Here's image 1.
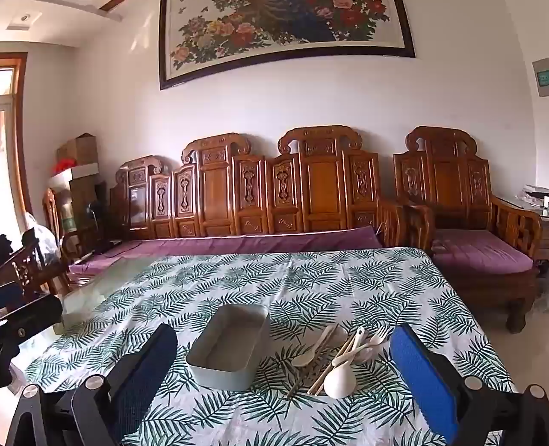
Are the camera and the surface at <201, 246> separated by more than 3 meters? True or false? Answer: false
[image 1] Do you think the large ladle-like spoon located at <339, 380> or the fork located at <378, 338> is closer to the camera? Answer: large ladle-like spoon
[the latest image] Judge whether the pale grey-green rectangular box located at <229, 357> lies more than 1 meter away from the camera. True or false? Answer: false
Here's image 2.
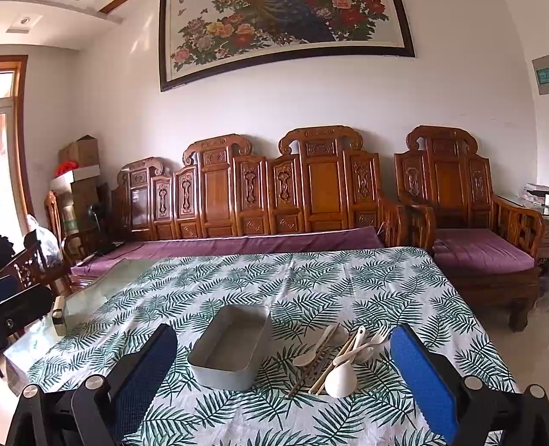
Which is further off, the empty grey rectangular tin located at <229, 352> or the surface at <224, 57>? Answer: surface at <224, 57>
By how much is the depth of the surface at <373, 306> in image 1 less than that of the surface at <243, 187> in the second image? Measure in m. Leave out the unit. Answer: 1.11
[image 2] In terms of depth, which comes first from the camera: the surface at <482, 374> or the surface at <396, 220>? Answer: surface at <482, 374>
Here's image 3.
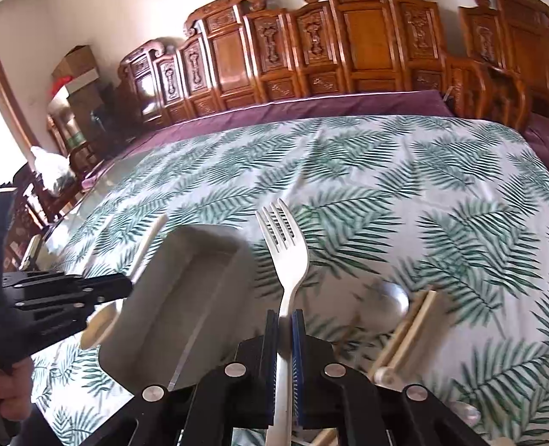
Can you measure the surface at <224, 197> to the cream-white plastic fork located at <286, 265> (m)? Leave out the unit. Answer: 0.32
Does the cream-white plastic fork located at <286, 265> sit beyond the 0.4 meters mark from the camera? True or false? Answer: false
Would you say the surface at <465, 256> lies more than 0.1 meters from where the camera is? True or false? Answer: true
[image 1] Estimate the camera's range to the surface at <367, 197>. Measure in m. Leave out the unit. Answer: 1.52
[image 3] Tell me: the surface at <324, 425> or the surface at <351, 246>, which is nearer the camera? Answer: surface at <324, 425>
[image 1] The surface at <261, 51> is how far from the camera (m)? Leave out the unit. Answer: 1.52
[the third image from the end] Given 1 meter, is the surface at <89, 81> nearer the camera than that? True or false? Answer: false
